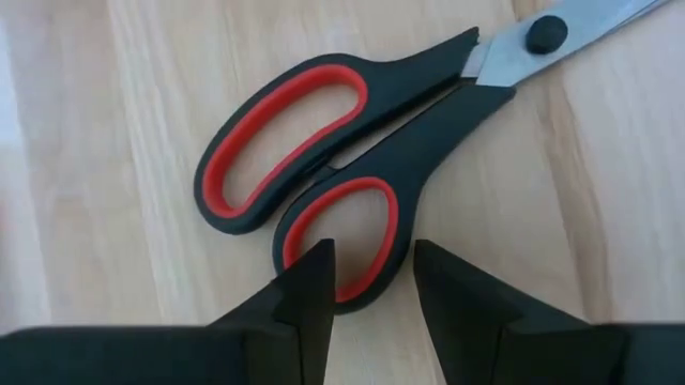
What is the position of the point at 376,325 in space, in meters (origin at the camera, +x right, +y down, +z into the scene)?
(0.010, 0.041, 0.111)

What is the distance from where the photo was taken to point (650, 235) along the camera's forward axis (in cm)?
9.7

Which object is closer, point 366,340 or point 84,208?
point 366,340

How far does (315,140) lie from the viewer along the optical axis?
0.106 metres

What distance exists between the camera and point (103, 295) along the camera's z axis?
0.129 m

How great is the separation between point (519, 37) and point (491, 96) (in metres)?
0.019

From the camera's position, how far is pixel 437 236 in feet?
0.353

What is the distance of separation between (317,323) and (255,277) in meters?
0.050

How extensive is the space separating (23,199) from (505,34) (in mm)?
185

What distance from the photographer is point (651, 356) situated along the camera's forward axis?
0.036 m

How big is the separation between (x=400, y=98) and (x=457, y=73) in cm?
1.8

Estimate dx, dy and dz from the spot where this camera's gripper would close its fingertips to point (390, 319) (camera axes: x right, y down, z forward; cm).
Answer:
(0.4, 2.0, 0.0)

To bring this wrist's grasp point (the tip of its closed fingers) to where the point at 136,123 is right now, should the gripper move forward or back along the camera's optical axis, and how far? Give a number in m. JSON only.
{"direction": "forward", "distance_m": 0.018}

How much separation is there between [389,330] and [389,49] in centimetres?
9.0

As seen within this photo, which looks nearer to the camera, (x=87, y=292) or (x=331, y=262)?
(x=331, y=262)

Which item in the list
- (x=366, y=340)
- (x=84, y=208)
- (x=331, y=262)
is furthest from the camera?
(x=84, y=208)

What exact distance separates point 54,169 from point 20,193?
1.8 centimetres

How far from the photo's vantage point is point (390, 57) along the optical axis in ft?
0.365

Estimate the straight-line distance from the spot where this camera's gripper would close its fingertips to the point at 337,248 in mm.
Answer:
13

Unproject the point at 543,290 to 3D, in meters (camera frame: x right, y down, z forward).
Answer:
(0.059, 0.028, 0.102)

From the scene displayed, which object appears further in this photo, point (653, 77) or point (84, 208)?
point (84, 208)

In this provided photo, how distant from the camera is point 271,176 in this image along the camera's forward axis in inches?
4.25

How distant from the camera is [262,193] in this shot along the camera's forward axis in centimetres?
10.8

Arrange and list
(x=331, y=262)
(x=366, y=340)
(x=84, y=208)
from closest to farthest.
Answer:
(x=331, y=262) < (x=366, y=340) < (x=84, y=208)

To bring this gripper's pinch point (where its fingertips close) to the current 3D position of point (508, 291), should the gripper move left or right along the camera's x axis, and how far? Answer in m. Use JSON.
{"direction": "right", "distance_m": 0.023}

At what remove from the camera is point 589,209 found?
0.100m

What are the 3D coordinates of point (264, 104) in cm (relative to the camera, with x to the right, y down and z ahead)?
(-2.6, -2.9, 11.0)
